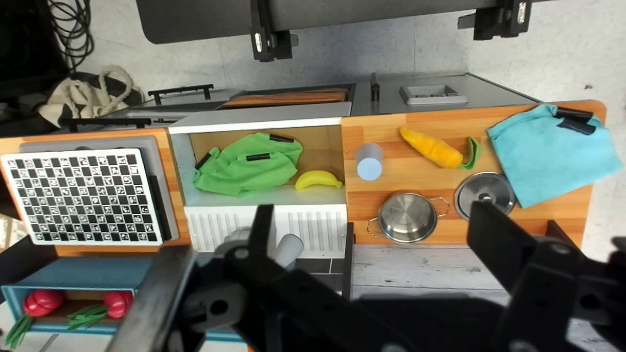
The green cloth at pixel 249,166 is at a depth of 75 cm.
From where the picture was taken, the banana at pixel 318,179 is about 75 cm away.
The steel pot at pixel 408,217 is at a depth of 65 cm.
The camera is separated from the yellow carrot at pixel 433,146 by 56 cm.
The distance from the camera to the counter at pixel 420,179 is 62 cm.
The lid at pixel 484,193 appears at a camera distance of 61 cm.
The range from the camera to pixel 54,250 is 82 cm.
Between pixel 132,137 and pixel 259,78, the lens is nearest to pixel 132,137.
